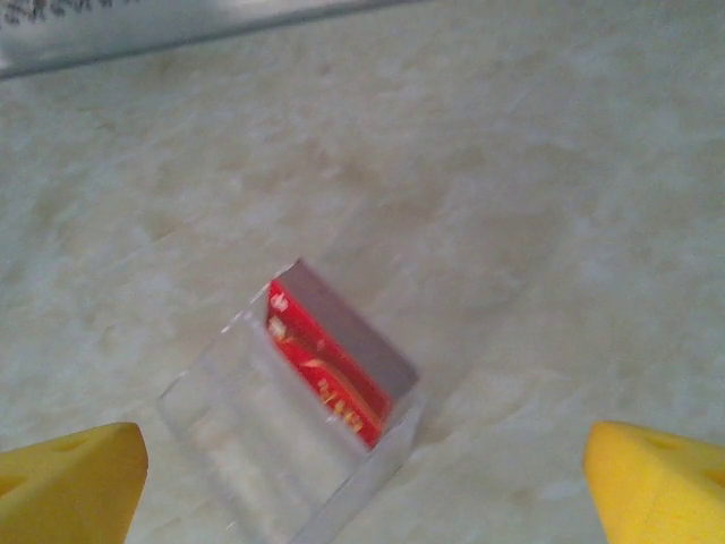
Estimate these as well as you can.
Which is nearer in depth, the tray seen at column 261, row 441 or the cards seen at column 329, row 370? cards
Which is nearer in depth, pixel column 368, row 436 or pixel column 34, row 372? pixel column 368, row 436
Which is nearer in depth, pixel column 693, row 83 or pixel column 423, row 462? pixel column 423, row 462
